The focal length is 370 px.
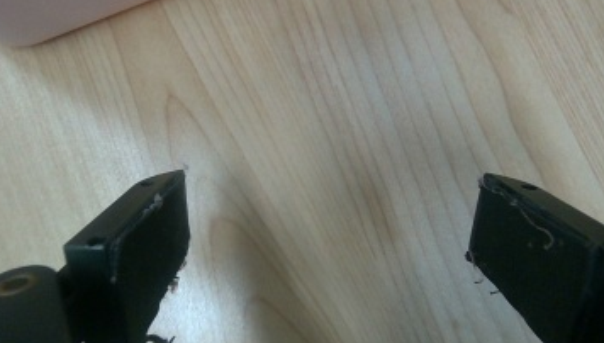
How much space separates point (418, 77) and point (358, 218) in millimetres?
56

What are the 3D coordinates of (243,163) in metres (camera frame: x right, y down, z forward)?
(-0.020, -0.003, 0.128)

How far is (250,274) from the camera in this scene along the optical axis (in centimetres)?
12.4

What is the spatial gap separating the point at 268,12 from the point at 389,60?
4.7 centimetres

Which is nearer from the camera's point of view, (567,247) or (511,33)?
(567,247)

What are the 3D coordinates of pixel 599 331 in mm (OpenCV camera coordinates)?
(53, 28, 66)

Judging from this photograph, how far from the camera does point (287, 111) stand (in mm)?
131

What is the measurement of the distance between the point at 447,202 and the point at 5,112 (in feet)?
0.516

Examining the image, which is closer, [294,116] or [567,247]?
[567,247]

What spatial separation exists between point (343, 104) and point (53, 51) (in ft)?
0.344

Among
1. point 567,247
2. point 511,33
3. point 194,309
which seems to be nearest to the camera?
point 567,247

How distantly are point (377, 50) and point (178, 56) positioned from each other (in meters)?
0.072

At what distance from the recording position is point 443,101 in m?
0.136

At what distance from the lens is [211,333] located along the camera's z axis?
120 millimetres

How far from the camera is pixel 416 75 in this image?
0.448ft

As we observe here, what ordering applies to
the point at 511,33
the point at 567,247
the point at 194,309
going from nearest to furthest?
the point at 567,247 < the point at 194,309 < the point at 511,33

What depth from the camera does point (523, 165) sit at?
5.32 inches

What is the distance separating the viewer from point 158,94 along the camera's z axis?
0.129 m

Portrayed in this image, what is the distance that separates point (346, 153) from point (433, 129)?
0.108ft

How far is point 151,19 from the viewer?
0.132m

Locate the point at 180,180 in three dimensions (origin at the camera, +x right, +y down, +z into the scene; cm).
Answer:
(-3.1, 0.2, 9.3)

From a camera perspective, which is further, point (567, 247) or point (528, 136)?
point (528, 136)

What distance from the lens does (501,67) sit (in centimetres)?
13.9
